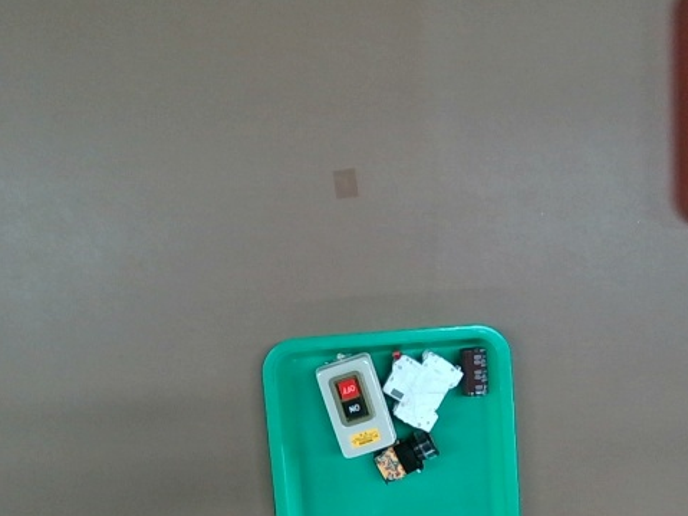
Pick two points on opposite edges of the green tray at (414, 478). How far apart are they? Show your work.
Actual size ≈ 26.4 cm
Endpoints: (275, 490), (515, 470)
Size in pixels = √((515 − 275)² + (490 − 470)²) = 241 px
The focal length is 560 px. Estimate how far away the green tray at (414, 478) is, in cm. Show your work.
Distance = focal length × actual size / size in pixels = 560 × 26.4 / 241 = 61.3 cm
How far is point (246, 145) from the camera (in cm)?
58.6
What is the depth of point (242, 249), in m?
0.597
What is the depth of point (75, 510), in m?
0.615
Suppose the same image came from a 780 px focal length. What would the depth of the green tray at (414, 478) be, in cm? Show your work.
Distance = focal length × actual size / size in pixels = 780 × 26.4 / 241 = 85.4 cm
